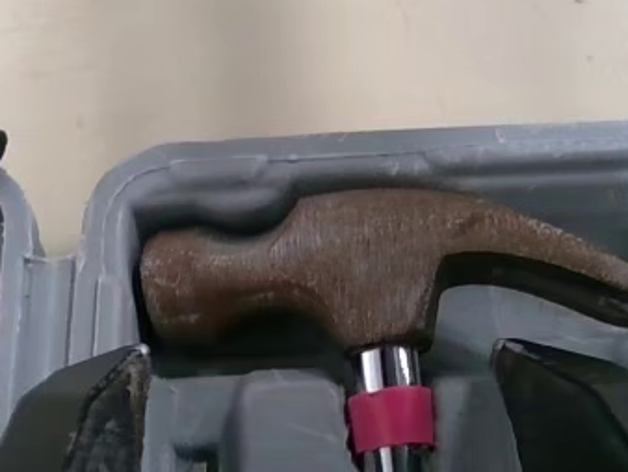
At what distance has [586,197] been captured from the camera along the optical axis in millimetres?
124

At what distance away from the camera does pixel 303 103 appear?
0.477 ft

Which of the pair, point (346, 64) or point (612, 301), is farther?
point (346, 64)

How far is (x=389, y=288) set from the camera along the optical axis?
0.110 metres

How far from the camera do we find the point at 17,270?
11.1 centimetres

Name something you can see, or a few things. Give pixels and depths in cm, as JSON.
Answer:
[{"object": "brown-headed hammer", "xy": [385, 268], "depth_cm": 11.1}]

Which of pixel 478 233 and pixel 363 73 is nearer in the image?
pixel 478 233

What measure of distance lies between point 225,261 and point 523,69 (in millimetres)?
77

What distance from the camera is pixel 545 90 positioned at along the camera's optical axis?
14.9 cm

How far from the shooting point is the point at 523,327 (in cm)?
11.7

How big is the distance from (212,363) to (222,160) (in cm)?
3.3

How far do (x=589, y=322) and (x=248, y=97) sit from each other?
0.075 meters

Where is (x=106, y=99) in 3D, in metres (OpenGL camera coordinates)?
(-0.041, 0.027, -0.144)

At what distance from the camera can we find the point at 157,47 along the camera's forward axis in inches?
5.93

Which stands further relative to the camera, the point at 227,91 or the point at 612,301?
the point at 227,91

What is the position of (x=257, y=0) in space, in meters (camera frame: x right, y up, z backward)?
(-0.012, 0.050, -0.157)

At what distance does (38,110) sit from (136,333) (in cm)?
5.8

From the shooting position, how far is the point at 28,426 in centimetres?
8.0
